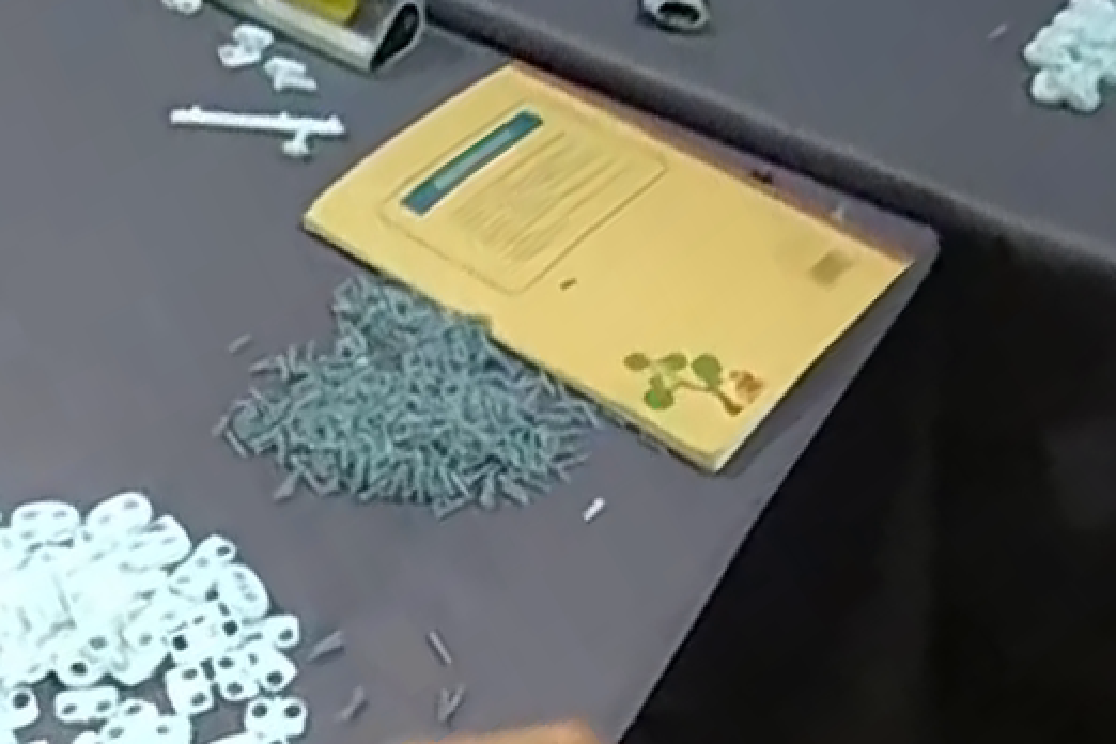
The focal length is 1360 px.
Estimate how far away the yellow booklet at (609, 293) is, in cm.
55.6
